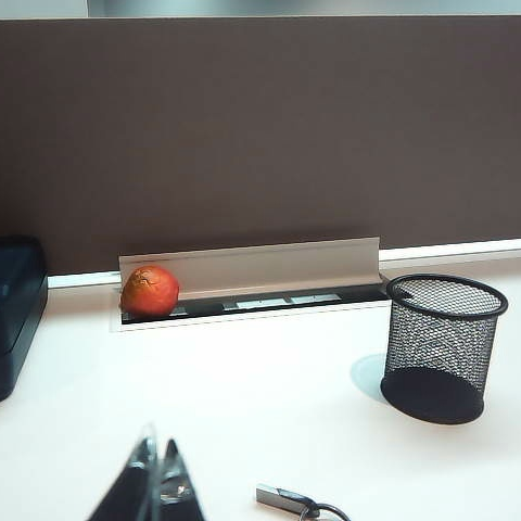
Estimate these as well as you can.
<question>For the next grasp on the black basket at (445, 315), shift left or shift right?
[A] right
[B] left</question>
<answer>A</answer>
<question>How much more forward travel do the fingers need to be level with the black basket?
[A] 0.24 m
[B] 0.42 m</question>
<answer>A</answer>
